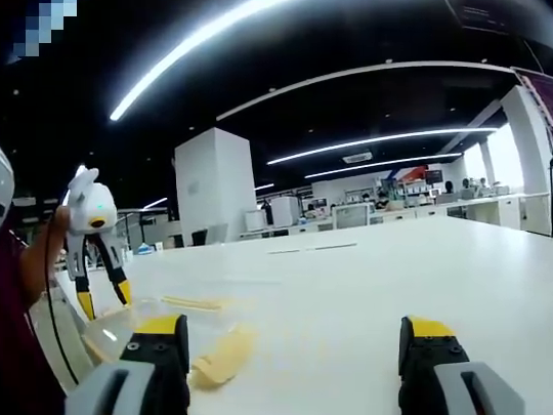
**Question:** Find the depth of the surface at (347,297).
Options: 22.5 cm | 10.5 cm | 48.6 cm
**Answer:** 22.5 cm

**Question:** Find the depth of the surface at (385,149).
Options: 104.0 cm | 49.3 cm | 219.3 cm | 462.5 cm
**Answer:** 462.5 cm

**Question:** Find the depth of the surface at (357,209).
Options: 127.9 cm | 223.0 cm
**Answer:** 223.0 cm

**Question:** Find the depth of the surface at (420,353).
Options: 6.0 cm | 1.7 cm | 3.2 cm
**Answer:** 6.0 cm

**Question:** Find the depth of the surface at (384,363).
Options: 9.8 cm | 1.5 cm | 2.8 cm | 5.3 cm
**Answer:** 9.8 cm

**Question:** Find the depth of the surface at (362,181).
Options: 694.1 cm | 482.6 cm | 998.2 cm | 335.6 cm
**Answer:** 482.6 cm

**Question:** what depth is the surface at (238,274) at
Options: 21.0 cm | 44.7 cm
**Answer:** 44.7 cm

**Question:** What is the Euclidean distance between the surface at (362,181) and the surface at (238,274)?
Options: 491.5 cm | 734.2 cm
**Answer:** 491.5 cm

